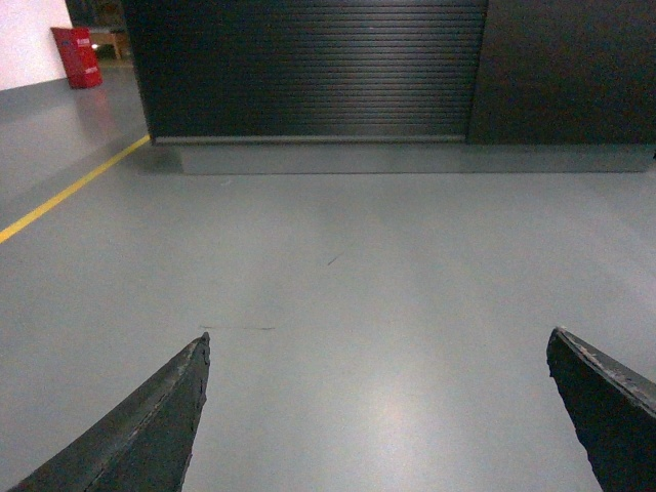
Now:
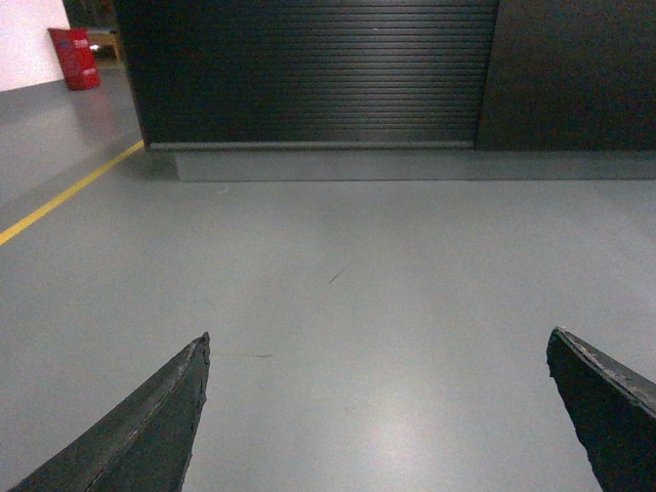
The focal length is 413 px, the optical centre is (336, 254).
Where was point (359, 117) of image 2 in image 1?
[356, 112]
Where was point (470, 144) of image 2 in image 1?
[463, 137]
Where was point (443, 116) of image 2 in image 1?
[437, 111]
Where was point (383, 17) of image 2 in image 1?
[379, 17]
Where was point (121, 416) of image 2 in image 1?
on the gripper
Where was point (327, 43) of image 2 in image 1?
[326, 41]
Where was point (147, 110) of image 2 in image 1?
[152, 105]
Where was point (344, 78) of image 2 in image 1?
[342, 75]
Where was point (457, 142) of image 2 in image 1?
[451, 137]
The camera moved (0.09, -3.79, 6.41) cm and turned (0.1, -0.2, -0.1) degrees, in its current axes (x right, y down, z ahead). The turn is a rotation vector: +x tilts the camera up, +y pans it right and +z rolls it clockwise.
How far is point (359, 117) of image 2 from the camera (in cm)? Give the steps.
In image 1: (356, 112)
Lens distortion: small
Corrected for the turn = (356, 112) rotated by (-0.1, 0.2, 0.1) degrees = (358, 113)
Parallax in y = 113 - 117 = -4 px, too small to triangulate
Estimated depth ~ 154.9 cm
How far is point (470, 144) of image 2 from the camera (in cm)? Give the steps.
In image 1: (463, 137)
Lens distortion: small
Corrected for the turn = (463, 137) rotated by (-0.1, 0.2, 0.1) degrees = (465, 138)
Parallax in y = 138 - 144 = -6 px, too small to triangulate
Estimated depth ~ 158.5 cm
